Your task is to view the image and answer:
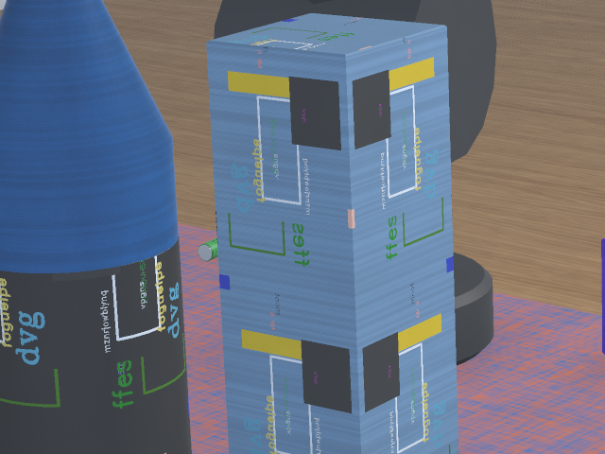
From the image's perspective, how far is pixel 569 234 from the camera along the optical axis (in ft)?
12.816

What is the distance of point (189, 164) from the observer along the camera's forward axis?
451.8cm

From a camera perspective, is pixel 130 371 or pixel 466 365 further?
pixel 466 365

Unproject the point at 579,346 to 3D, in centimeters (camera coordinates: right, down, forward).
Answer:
(13.8, 6.0, 114.6)

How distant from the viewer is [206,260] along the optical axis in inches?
52.13

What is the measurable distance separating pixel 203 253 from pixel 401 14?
0.299 meters

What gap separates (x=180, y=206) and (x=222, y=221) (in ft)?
10.693

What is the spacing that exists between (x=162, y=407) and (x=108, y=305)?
4.6 cm

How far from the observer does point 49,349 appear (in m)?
0.780

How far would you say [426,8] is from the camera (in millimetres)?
1072

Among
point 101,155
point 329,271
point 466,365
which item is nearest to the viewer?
point 101,155

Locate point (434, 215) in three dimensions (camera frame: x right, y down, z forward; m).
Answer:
(0.055, -0.005, 0.950)

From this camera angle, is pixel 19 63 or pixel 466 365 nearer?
pixel 19 63

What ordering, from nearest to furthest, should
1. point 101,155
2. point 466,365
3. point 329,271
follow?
point 101,155 < point 329,271 < point 466,365

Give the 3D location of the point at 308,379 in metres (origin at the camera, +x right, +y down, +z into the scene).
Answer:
(0.003, 0.062, 0.938)

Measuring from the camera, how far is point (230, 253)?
0.948m

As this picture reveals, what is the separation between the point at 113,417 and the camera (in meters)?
0.789

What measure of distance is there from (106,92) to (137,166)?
0.089ft

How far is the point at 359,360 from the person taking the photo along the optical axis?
36.26 inches

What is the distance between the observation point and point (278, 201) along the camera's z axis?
926mm

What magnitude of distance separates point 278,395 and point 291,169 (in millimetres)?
99

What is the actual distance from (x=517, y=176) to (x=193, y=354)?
318.4 centimetres
